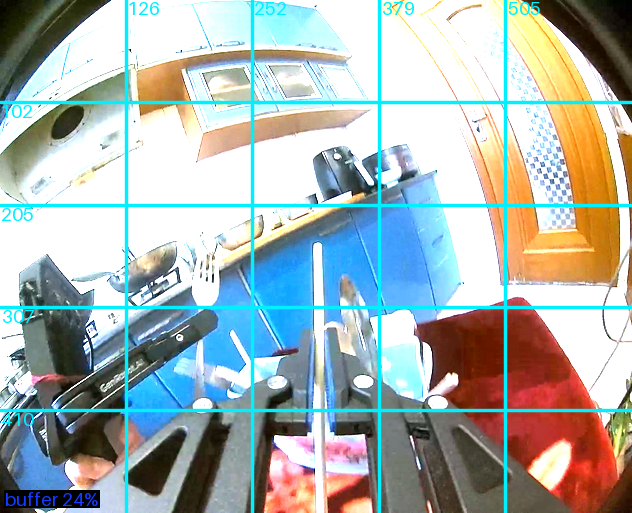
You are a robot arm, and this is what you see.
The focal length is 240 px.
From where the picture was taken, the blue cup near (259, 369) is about 26.7cm away.
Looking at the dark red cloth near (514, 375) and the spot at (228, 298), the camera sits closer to the dark red cloth near (514, 375).
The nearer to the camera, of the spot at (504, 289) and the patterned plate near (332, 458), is the patterned plate near (332, 458).
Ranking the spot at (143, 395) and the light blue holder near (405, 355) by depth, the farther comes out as the spot at (143, 395).
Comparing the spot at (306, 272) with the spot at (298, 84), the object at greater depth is the spot at (298, 84).
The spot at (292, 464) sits 24.2cm from the camera.
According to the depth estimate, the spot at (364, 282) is 94.7cm from the camera.
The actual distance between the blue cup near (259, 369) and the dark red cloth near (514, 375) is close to 32.7cm.
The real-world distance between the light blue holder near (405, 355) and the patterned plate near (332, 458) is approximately 13.8cm.
